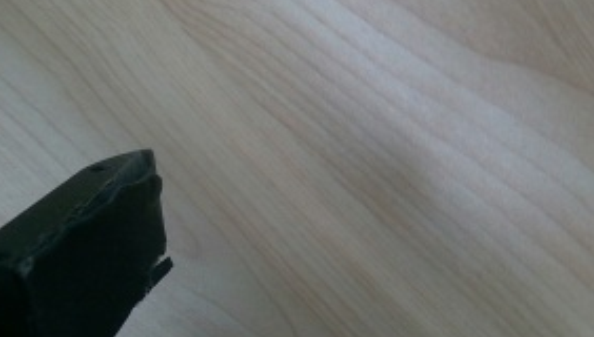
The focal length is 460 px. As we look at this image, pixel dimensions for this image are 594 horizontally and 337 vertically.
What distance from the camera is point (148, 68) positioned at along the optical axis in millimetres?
145

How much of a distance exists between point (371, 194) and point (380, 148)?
15 mm

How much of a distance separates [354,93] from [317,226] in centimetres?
4.4

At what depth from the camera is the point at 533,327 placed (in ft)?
0.50

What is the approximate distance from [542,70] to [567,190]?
42 millimetres

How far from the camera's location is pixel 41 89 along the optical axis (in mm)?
146

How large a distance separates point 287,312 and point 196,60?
0.09m

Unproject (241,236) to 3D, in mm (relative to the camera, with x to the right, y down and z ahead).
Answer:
(-17, 21, 149)

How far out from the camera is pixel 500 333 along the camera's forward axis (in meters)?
0.15

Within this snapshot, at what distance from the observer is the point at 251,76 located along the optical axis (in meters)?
0.14

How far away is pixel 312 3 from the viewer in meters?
0.14

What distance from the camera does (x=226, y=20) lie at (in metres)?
0.14

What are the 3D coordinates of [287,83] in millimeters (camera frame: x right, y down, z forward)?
(-3, -27, 145)

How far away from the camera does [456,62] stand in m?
0.14

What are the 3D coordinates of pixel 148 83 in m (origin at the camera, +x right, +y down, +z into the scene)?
(-0.045, -0.027, 0.146)

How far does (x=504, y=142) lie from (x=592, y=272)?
0.06 meters

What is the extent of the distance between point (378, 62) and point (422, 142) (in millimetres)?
30

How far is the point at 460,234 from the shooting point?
5.88 inches
